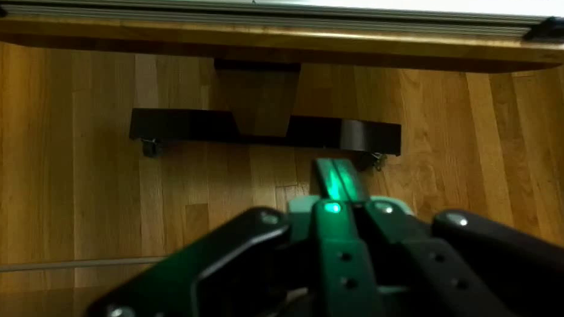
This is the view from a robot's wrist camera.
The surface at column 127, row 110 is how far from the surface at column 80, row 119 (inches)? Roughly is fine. 5 inches
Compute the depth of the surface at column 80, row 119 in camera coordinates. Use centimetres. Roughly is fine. 113 centimetres
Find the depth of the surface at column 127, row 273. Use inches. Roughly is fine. 43 inches
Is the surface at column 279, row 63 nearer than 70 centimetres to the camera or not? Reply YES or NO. YES
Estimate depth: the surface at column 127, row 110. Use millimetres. 1137 millimetres
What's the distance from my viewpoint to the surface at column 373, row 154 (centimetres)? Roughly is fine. 107 centimetres
